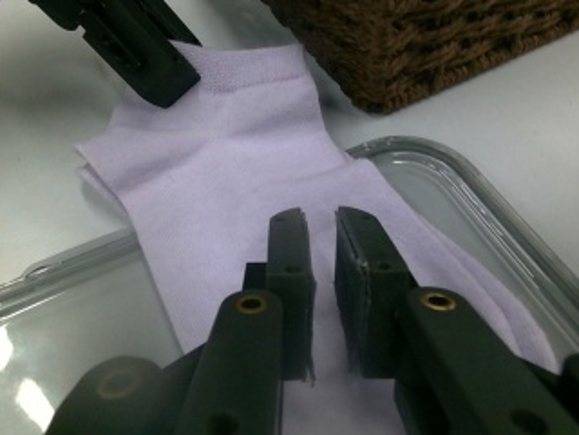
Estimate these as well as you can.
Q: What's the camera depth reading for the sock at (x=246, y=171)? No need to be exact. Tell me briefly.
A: Depth: 126 mm.
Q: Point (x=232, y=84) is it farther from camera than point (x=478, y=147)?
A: No
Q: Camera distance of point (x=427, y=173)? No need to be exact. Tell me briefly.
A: Maybe 154 mm.
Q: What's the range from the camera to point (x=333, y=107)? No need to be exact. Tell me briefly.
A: Maybe 177 mm.
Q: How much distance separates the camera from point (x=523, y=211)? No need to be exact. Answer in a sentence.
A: That's 144 mm.
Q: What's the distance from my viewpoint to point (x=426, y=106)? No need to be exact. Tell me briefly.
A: About 174 mm.
